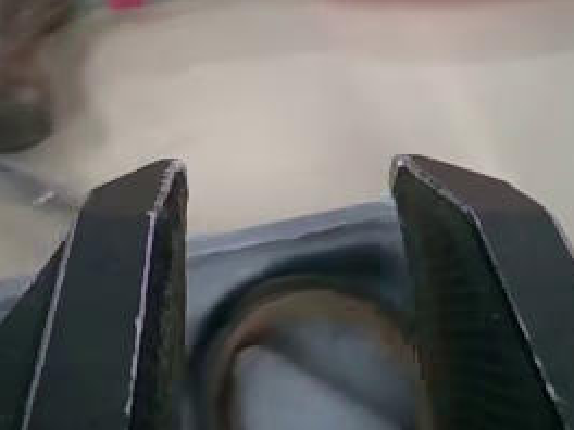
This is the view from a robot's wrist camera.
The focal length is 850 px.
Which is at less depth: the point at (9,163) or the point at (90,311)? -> The point at (90,311).
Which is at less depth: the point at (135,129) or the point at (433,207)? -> The point at (433,207).
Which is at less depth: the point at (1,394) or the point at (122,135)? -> The point at (1,394).
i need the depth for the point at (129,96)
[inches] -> About 7.0 inches.
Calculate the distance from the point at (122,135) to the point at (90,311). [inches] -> About 4.4 inches.
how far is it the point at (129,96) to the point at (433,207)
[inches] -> About 4.2 inches.
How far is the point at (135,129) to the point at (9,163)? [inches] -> About 1.1 inches.
